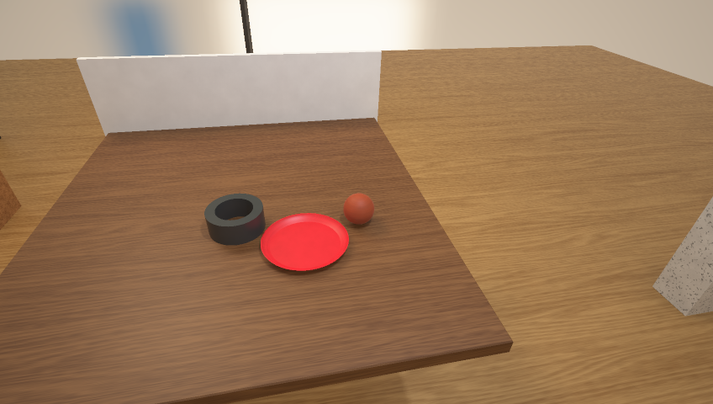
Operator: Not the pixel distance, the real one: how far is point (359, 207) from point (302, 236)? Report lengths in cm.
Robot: 13.1 centimetres.
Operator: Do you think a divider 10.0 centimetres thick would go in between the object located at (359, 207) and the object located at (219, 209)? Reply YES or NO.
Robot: YES.
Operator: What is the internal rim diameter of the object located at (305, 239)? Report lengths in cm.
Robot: 17.1 centimetres.
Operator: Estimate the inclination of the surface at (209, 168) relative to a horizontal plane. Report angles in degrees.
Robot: 0°.
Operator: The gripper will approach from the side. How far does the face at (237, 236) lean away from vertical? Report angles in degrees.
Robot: 0°.
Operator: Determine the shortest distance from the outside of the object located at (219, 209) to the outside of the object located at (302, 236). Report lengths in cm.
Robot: 1.3 centimetres.
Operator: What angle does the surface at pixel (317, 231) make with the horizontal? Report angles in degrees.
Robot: 0°.
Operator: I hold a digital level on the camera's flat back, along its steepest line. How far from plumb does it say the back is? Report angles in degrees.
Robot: 35°.
